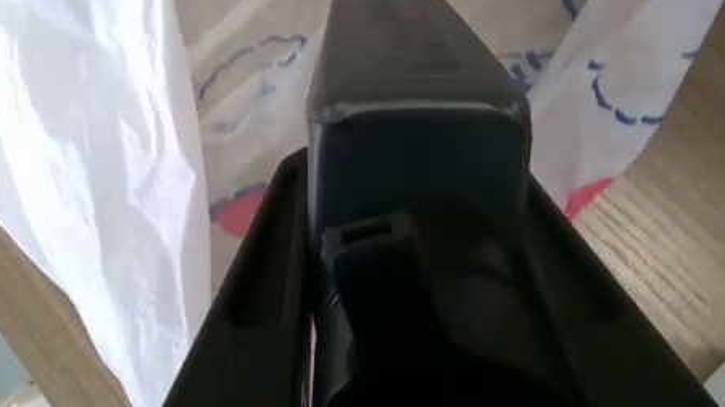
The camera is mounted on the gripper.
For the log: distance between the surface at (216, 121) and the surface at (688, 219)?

17.9 centimetres.

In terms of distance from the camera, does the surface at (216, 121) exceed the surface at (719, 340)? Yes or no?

Yes.

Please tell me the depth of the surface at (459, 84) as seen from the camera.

9.2 centimetres.

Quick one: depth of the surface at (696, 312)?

18.0 centimetres.

